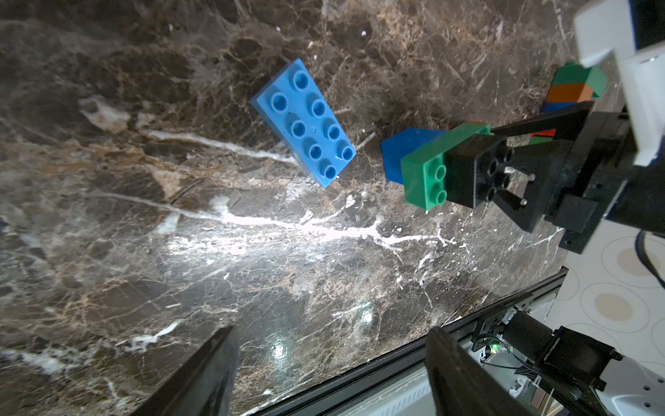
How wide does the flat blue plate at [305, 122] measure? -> about 3.2 cm
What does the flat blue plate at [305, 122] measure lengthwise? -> about 6.4 cm
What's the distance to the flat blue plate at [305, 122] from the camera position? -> about 13.4 cm
